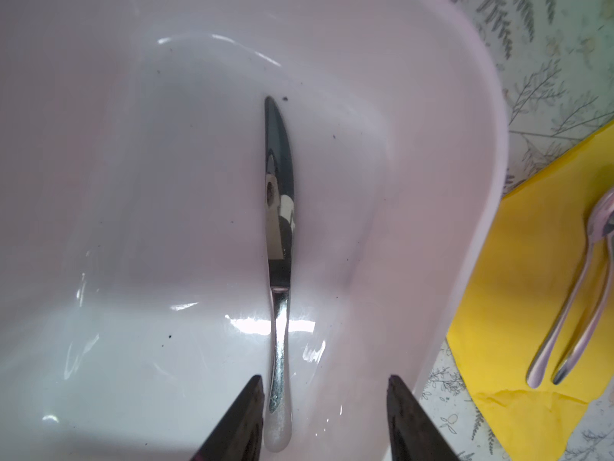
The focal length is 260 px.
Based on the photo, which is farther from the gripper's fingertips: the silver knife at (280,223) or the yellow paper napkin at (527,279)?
yellow paper napkin

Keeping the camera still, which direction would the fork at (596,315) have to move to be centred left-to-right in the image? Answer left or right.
left

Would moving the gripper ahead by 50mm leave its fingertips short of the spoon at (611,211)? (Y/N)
Y

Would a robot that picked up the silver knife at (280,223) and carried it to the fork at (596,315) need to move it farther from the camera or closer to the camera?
farther

